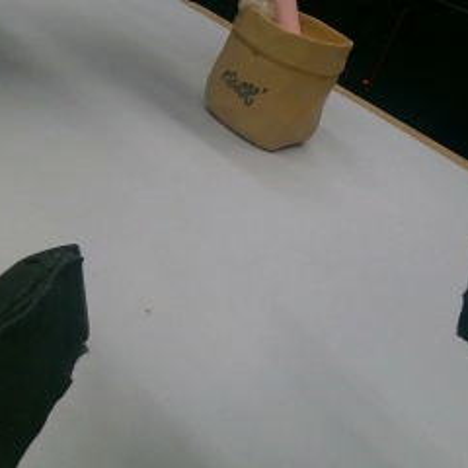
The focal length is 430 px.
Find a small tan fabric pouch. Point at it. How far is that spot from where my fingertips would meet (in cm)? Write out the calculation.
Where the fingertips would meet: at (272, 258), depth ≈ 11.2 cm
Small tan fabric pouch: at (277, 67), depth ≈ 25.9 cm
Forward = object depth - fingertip depth = 25.9 - 11.2 = 14.7 cm
Right of the fingertips ≈ 1.5 cm
Down from the fingertips ≈ -10.9 cm
Distance = √(forward² + right² + down²) = √(14.7² + 1.5² + (-10.9)²) = 18.4 cm
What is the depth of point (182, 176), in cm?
23.7
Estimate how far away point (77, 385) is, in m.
0.130
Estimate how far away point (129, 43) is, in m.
0.377
